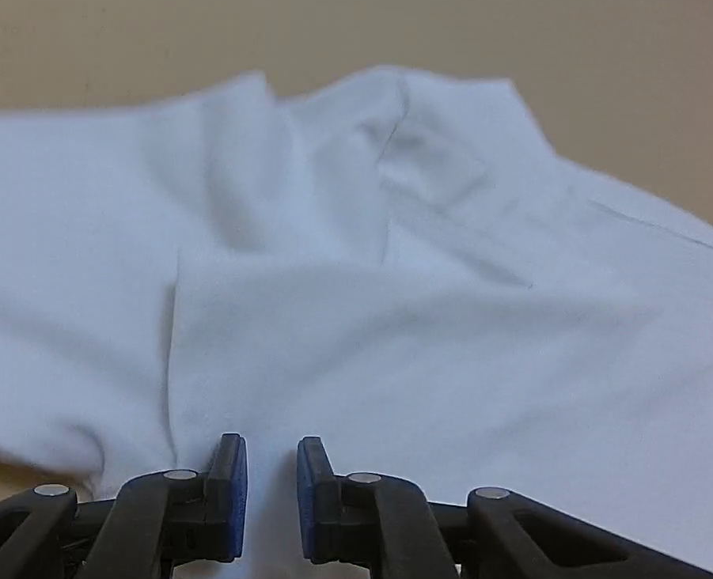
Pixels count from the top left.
Distance from camera: which is greater, pixel (339, 543) or pixel (376, 180)? Pixel (376, 180)
What distance separates pixel (120, 283) from the camera in mm? No need to be exact. Around 185 millimeters
Would pixel (140, 32) be more than 500 millimeters from the camera in this shot? Return a boolean. False
What's the z-distance of pixel (2, 335) from the camera in mm? No need to be exact. Around 162 millimeters
I want to know how far pixel (682, 132) is from the camera. I need it in mm. No need to be exact. Around 412 millimeters
Pixel (682, 132) is how far from pixel (339, 543) in mm? No need to be exact. Around 442 millimeters
